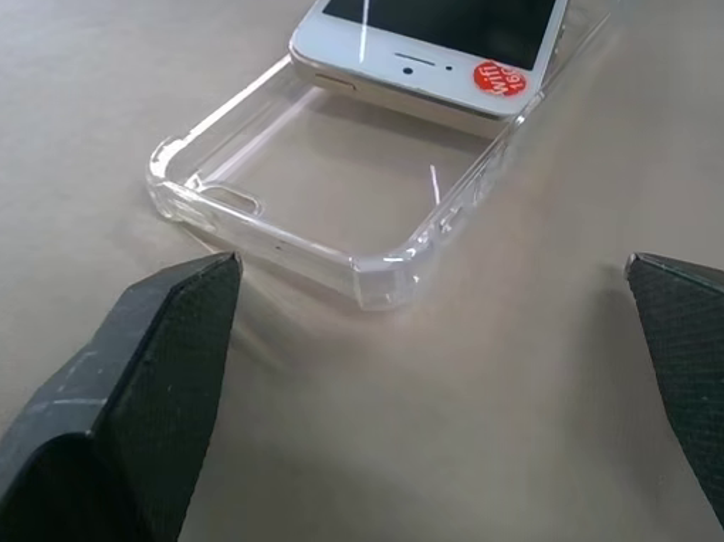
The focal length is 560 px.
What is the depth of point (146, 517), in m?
0.063
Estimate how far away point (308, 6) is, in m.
0.160
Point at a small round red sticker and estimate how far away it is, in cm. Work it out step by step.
Location: (498, 80)
Opposite edges: (473, 73), (525, 86)
Apparent span = sqrt((525 - 473)^2 + (86 - 73)^2) = 54 px
Real span: about 1.2 cm
Depth = focal length * real span / apparent span = 560 * 1.2 / 54 = 12.4 cm
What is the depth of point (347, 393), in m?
0.095
